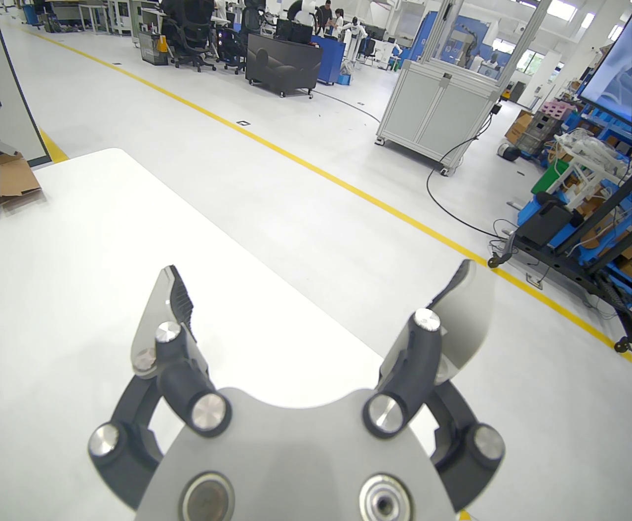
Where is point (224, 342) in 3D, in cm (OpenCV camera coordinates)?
(-12.6, 13.8, 35.0)

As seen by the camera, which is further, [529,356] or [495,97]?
[495,97]

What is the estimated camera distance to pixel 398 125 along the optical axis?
2584 millimetres

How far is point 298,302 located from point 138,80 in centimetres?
329.8

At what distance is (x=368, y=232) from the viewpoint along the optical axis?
5.285ft

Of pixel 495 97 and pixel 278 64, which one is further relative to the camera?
pixel 278 64

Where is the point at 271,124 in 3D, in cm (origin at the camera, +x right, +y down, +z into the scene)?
(-41.0, -135.7, 253.3)

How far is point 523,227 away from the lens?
1621 millimetres

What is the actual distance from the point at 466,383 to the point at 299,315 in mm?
1070

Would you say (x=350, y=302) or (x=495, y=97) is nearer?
(x=350, y=302)

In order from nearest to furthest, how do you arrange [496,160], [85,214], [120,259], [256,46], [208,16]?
1. [120,259]
2. [85,214]
3. [208,16]
4. [256,46]
5. [496,160]

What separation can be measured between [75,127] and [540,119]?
20.962 feet

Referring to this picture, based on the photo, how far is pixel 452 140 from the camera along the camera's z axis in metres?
2.381

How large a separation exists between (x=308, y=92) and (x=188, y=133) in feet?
7.604

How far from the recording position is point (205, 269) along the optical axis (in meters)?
0.426

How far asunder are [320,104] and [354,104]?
0.662 meters

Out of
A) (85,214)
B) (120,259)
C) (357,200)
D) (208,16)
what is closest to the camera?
(120,259)

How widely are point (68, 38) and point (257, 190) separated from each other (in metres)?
3.821

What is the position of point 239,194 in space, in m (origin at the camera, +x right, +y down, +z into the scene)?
(-0.469, -0.372, 1.591)

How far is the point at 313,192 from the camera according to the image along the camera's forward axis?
1813mm

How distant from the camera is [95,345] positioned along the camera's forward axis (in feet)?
1.019

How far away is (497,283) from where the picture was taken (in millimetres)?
1522

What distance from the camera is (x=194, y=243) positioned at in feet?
1.503
